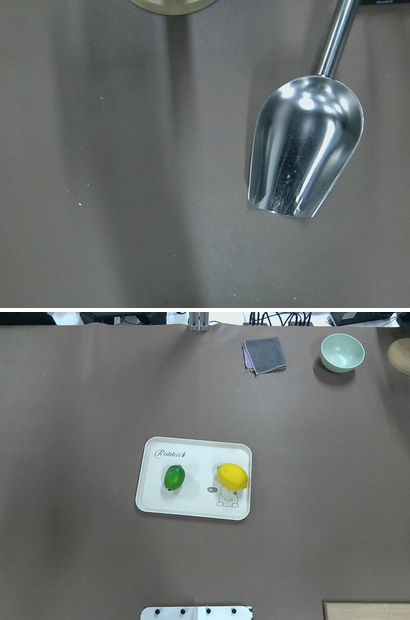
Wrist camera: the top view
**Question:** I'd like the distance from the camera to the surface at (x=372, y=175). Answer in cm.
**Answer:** Approximately 31.9 centimetres

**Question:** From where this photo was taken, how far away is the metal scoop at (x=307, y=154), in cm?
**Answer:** Approximately 29.2 centimetres

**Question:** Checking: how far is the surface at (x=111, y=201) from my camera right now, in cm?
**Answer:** Approximately 32.8 centimetres

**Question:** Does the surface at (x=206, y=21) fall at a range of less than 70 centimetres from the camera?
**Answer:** Yes

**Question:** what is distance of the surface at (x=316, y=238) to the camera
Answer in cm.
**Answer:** Approximately 32.7 centimetres

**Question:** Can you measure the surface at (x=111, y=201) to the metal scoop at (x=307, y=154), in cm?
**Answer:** Approximately 21.4 centimetres

